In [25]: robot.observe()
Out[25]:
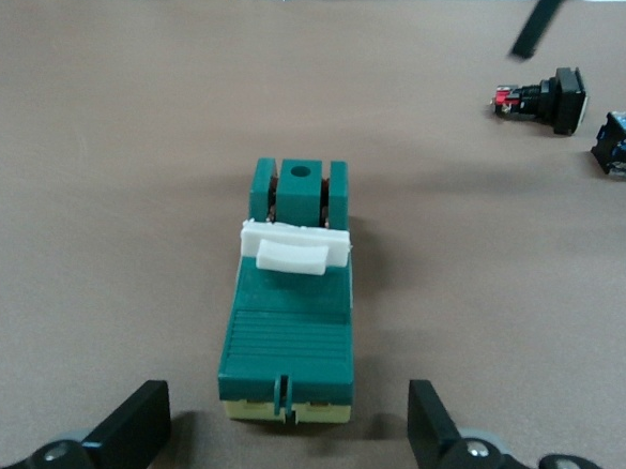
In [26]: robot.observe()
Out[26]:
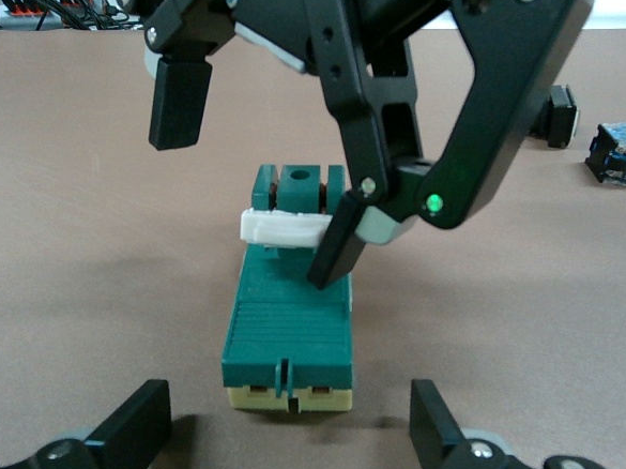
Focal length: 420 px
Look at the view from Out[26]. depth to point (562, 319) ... 0.184 meters
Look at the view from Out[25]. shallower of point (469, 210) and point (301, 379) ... point (301, 379)
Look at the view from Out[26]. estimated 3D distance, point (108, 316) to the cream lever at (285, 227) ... 0.098 meters
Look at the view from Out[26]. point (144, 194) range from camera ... 0.271 meters
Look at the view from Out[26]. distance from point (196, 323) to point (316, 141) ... 0.195 meters
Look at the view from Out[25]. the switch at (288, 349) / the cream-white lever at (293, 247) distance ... 0.034 meters
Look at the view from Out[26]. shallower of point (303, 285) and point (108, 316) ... point (303, 285)
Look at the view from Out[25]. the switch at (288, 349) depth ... 0.136 meters
